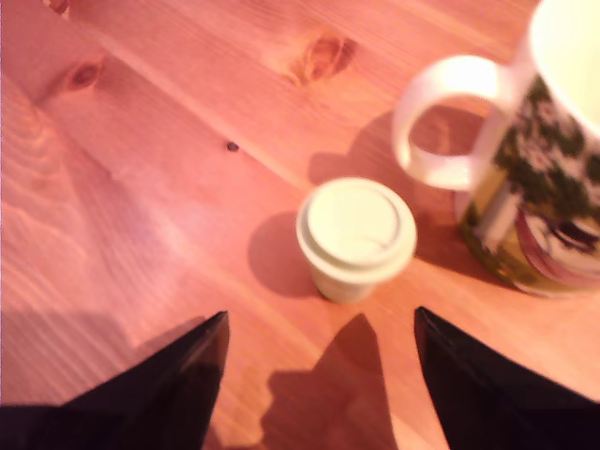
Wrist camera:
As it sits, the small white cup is 42 mm tall.
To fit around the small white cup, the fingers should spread 35 mm.
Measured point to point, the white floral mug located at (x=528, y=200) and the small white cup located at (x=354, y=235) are 53 mm apart.
